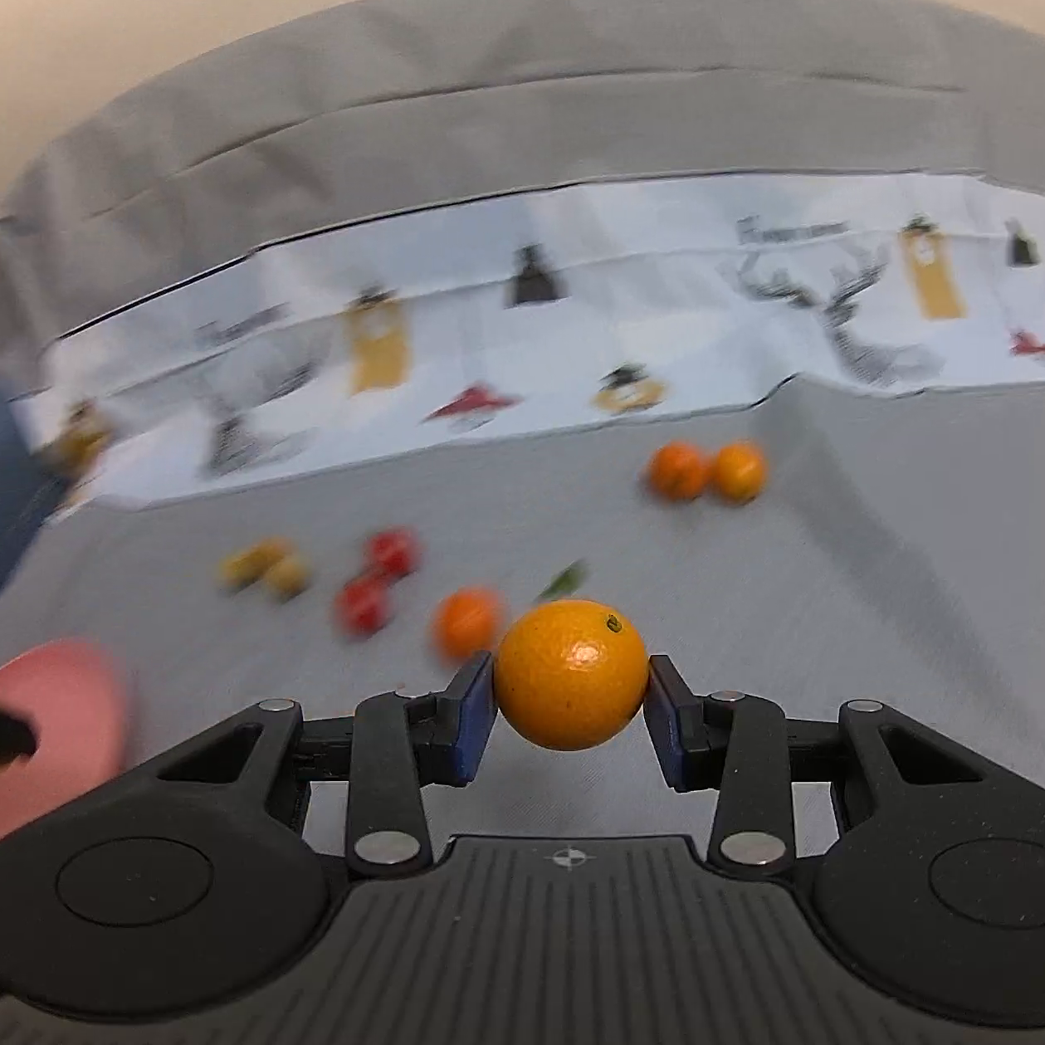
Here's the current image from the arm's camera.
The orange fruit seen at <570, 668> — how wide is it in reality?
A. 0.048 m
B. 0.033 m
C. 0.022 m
B

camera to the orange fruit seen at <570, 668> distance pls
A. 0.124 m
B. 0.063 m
A

